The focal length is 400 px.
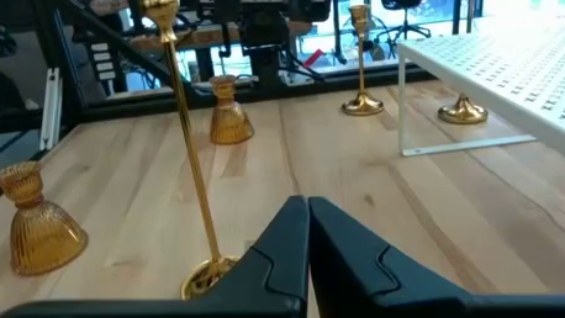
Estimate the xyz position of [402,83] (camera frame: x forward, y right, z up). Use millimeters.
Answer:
(451, 135, 86)

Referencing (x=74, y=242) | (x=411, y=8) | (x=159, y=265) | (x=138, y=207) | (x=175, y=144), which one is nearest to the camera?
(x=159, y=265)

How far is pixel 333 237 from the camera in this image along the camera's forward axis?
80 millimetres

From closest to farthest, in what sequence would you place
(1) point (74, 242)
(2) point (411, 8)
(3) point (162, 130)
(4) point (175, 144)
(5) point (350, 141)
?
(1) point (74, 242) < (5) point (350, 141) < (4) point (175, 144) < (3) point (162, 130) < (2) point (411, 8)

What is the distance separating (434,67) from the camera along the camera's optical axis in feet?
1.17

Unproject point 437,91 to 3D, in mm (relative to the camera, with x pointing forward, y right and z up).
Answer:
(689, 266, 116)

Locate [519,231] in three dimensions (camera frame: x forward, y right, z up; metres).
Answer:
(0.346, 0.204, -0.062)

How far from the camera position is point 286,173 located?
1.588ft

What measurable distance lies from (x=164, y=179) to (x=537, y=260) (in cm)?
39.9

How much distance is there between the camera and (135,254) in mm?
374

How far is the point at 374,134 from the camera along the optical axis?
55.5 centimetres

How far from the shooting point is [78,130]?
0.71 m

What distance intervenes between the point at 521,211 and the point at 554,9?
442.1 cm

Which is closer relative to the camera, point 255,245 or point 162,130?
point 255,245

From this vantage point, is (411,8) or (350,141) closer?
(350,141)

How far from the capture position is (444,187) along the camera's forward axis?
0.42m

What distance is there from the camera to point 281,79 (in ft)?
2.44

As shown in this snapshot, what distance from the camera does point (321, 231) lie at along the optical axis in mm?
86

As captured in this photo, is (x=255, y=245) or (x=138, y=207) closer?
(x=255, y=245)

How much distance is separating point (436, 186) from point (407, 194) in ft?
0.11

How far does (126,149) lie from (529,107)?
1.748 ft

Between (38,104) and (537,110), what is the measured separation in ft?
2.67

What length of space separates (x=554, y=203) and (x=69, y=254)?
1.500 feet
